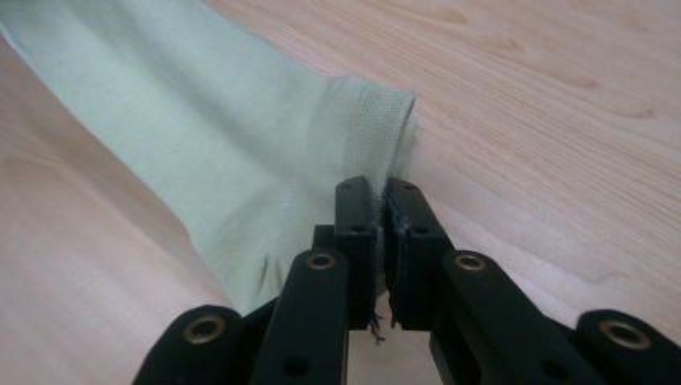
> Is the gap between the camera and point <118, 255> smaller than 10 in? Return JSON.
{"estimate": true}
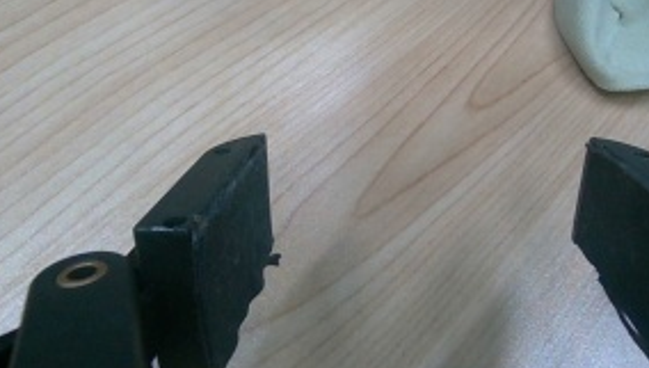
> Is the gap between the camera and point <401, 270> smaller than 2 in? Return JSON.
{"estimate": false}
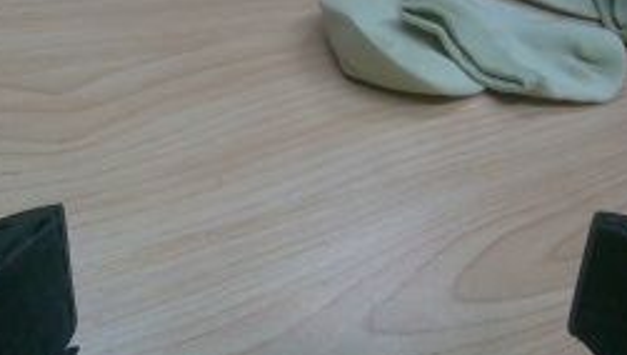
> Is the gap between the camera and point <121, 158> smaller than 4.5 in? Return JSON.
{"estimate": false}
